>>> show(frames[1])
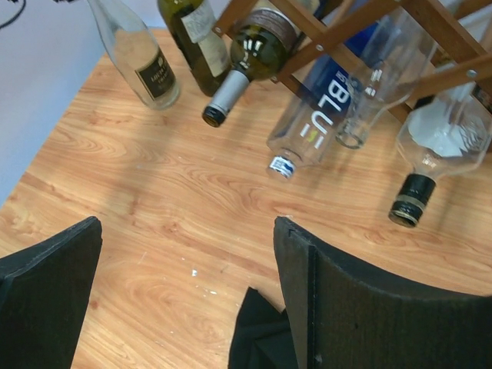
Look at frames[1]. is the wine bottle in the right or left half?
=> right
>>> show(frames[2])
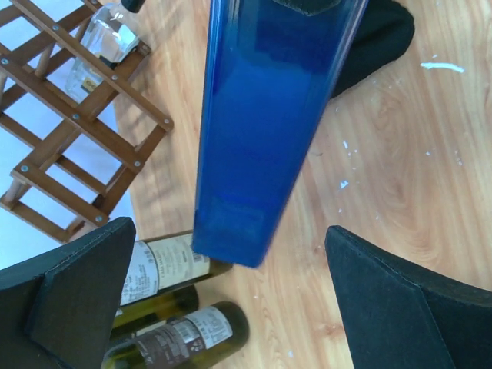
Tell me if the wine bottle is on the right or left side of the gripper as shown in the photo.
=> left
